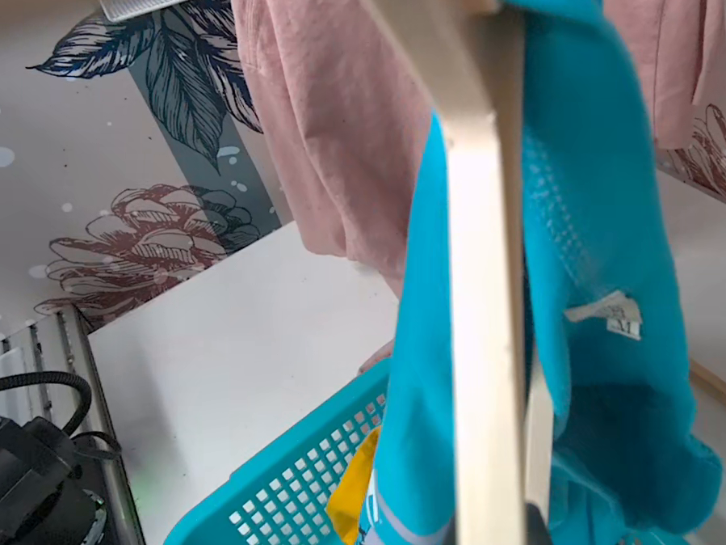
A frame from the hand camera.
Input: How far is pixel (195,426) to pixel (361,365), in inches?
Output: 6.9 in
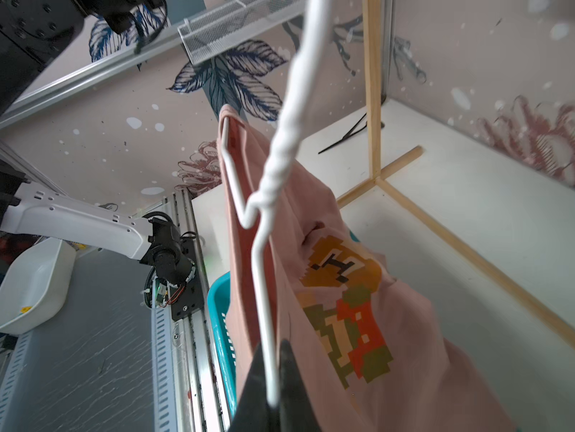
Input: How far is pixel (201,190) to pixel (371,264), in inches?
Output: 26.3 in
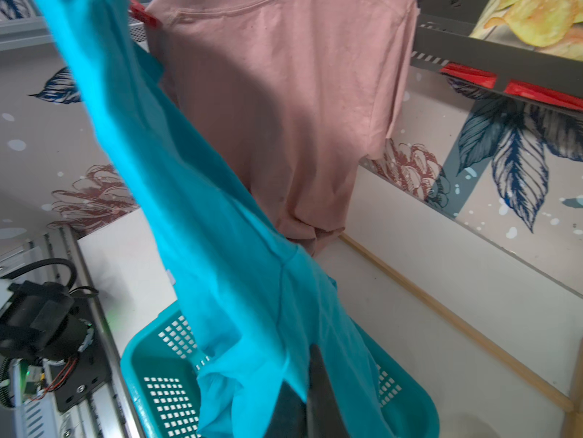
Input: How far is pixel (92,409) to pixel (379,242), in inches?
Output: 23.4 in
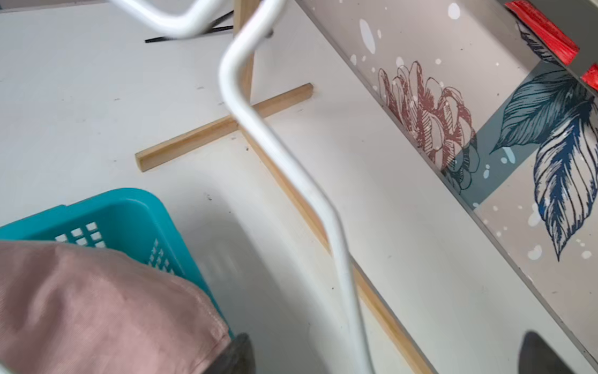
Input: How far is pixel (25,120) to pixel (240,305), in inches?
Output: 13.1 in
